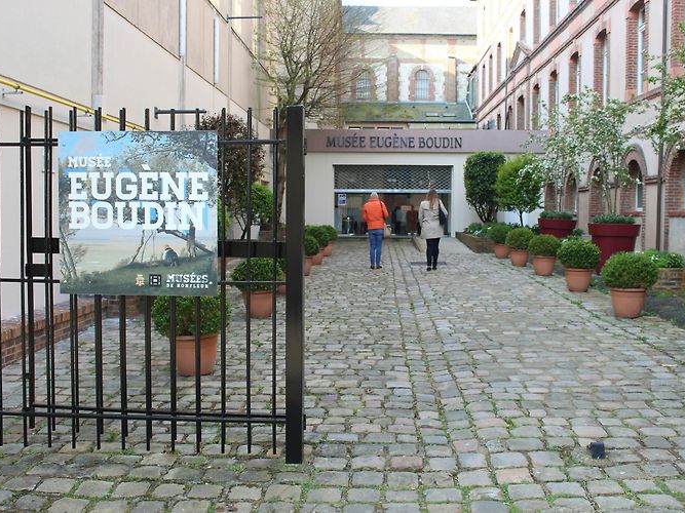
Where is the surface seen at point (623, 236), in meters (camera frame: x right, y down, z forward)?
(5.46, -0.39, 13.71)

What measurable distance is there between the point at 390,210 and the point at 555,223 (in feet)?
39.0

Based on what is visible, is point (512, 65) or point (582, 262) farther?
point (512, 65)

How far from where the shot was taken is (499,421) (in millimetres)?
5307

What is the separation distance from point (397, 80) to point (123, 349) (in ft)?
171

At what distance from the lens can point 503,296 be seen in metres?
11.9

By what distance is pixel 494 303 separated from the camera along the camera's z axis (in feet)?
36.4

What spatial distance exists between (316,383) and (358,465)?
6.55 feet

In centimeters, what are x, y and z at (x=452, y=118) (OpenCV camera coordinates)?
(784, -985, 5052)

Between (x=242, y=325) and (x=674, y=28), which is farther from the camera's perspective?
(x=674, y=28)

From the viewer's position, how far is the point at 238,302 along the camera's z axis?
1108 cm

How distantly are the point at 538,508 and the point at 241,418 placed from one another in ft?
6.36

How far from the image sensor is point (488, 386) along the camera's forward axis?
6.27 meters

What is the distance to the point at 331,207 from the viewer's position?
1136 inches

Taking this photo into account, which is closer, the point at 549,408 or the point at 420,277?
the point at 549,408

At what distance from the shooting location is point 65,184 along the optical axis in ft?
14.9

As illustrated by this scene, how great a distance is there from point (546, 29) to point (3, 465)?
27044 millimetres

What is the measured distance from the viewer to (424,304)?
36.6ft

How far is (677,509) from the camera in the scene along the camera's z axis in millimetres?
3792

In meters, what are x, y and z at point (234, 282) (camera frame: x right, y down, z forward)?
(-0.69, 0.17, 4.55)

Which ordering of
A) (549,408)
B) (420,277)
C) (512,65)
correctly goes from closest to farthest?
(549,408) < (420,277) < (512,65)

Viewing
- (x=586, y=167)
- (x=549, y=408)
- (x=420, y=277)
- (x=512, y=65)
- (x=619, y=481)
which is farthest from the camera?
(x=512, y=65)

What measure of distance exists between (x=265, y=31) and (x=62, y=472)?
2368 cm
